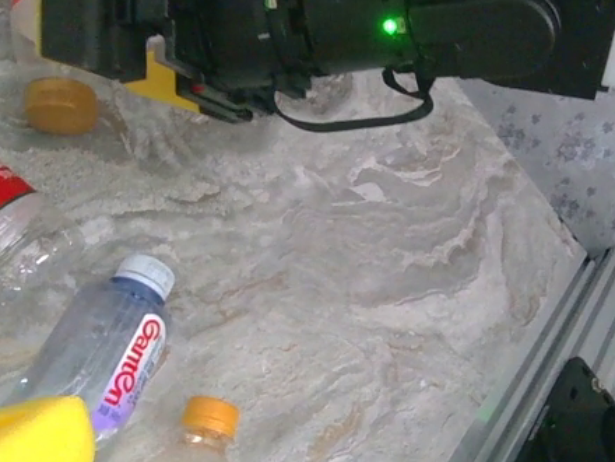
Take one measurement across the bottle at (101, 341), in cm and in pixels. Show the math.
Actual span ≈ 5.2 cm
Endpoints: (62, 319), (153, 370)
Span in pixels = sqrt((153 - 62)^2 + (370 - 319)^2) = 104 px
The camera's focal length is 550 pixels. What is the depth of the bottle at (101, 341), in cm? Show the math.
Distance from the camera = focal length * actual span / span in pixels = 550 * 5.2 / 104 = 27.5 cm
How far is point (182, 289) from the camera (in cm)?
36.1
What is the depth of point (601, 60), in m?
0.21
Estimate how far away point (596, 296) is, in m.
0.62
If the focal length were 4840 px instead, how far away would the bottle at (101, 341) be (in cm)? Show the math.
Distance from the camera = focal length * actual span / span in pixels = 4840 * 5.2 / 104 = 242.0 cm
